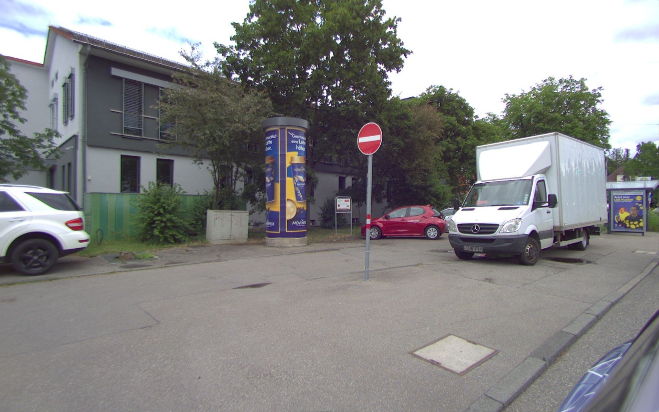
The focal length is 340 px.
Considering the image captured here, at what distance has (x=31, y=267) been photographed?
271 inches

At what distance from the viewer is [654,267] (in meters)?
8.30

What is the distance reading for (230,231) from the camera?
12551 mm

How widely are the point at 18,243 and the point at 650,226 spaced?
24.3 m

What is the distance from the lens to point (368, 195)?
75.3 feet

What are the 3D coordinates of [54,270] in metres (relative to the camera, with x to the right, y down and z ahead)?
(-5.90, 1.42, 7.41)

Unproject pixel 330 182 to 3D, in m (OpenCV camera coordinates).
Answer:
(0.39, -1.38, 24.41)

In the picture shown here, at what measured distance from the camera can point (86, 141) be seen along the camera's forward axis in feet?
46.1

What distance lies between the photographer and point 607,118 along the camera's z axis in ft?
134

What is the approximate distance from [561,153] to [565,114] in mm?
40300

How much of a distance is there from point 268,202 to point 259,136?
286 cm

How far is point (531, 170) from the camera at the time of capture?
30.1 ft

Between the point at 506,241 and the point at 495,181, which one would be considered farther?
the point at 495,181

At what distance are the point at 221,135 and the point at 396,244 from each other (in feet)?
23.9

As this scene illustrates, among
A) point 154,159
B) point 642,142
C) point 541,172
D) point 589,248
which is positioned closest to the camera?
point 541,172

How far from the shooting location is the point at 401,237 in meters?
15.3

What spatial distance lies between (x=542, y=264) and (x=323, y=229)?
38.2 ft

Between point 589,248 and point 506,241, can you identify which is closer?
point 506,241

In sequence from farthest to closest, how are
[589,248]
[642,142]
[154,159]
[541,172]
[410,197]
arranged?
[642,142] > [410,197] > [154,159] > [589,248] > [541,172]

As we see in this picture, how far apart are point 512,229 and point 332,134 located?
9.42 meters

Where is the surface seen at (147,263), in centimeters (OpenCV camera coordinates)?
(-446, 149, 855)

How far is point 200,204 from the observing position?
13.9 metres
